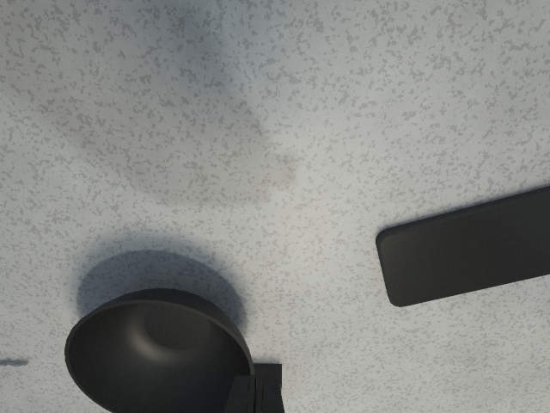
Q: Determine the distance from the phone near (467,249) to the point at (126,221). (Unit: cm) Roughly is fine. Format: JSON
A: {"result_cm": 25}
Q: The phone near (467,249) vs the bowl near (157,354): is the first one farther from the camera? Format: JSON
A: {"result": false}
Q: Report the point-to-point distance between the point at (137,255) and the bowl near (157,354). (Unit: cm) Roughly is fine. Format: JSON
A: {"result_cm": 10}
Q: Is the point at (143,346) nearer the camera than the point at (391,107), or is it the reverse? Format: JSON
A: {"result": "point at (391,107)"}
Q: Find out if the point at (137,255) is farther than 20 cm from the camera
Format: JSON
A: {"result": true}
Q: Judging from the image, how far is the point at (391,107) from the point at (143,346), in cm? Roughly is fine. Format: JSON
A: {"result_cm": 28}
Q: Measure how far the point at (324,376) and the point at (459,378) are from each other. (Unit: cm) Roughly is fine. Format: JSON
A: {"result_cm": 13}
